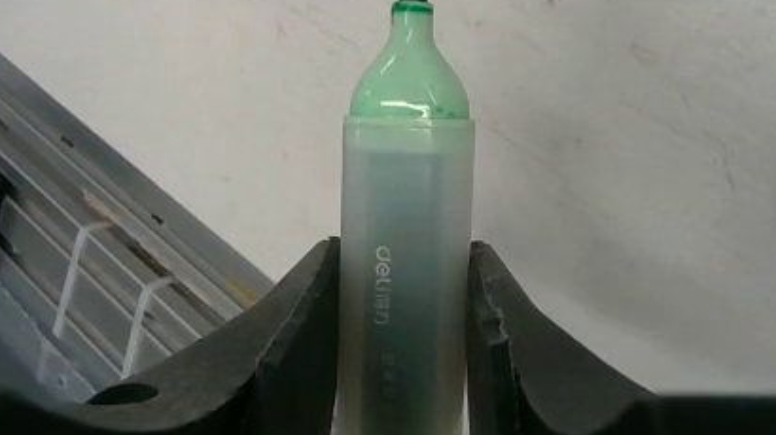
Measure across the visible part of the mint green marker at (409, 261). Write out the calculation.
Real size ~ 2.2 cm
Endpoints: (341, 259), (466, 264)
Size in pixels = sqrt((466 - 341)**2 + (264 - 259)**2) = 125 px
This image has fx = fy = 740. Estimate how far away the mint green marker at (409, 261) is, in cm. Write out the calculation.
Depth = focal length * real size / size in pixels = 740 * 2.2 / 125 = 13.0 cm
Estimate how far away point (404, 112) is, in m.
0.125
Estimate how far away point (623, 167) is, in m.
0.200
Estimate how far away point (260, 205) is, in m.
0.272
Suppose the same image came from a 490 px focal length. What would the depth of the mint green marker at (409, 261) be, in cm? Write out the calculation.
Depth = focal length * real size / size in pixels = 490 * 2.2 / 125 = 8.6 cm
